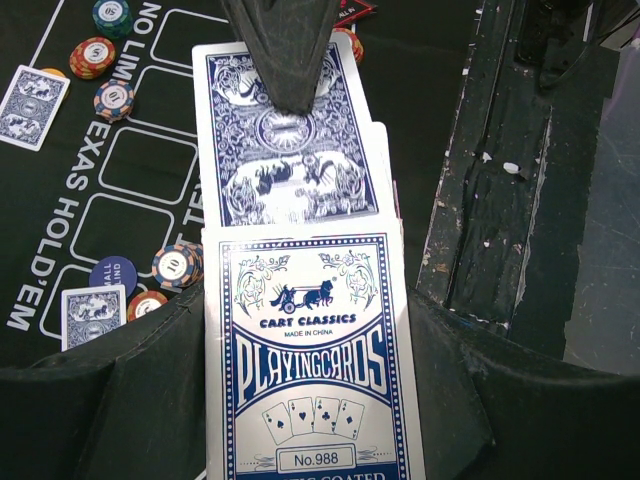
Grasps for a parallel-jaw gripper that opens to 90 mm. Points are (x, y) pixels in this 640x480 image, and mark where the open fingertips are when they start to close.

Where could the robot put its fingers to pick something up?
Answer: [[93, 123], [142, 87]]

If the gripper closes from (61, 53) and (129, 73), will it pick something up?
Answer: Yes

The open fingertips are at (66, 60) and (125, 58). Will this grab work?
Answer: Yes

